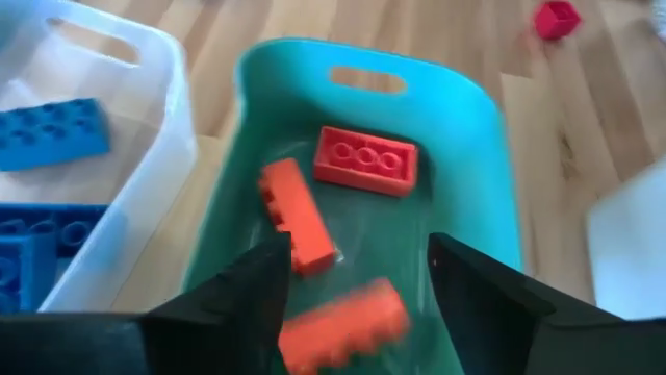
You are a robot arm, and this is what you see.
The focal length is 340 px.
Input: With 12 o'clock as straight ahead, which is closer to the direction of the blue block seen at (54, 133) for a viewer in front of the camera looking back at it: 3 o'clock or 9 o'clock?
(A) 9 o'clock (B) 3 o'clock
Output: (B)
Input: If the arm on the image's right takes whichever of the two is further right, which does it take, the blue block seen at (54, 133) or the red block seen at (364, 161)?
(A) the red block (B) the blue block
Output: (A)
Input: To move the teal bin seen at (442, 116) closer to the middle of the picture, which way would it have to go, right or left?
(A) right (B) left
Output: (B)
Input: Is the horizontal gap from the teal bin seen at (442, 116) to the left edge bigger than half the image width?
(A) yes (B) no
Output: (A)
